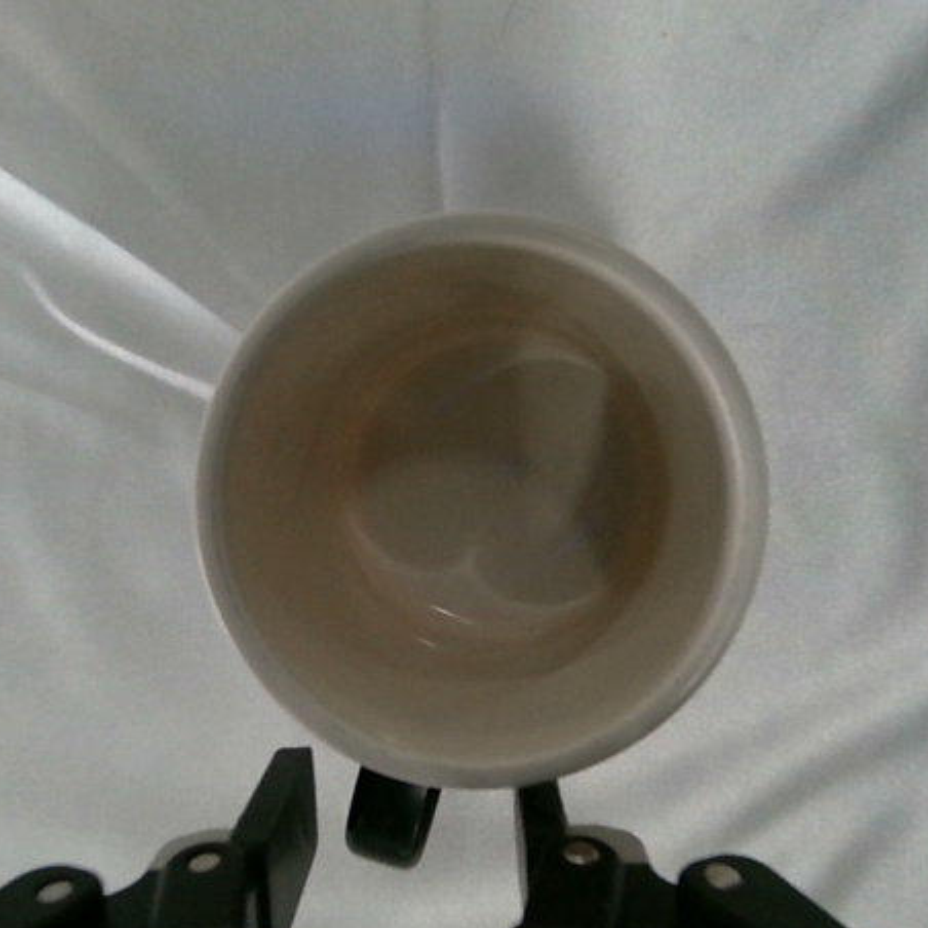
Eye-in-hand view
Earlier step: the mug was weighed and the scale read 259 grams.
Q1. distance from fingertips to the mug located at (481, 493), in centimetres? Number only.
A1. 7.6

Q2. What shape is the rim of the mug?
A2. Round, like a circle.

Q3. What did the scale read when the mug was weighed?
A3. The scale read 259 grams.

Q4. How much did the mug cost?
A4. Can't tell from the photo.

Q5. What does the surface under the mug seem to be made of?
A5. It seems to be a smooth, slightly shiny fabric.

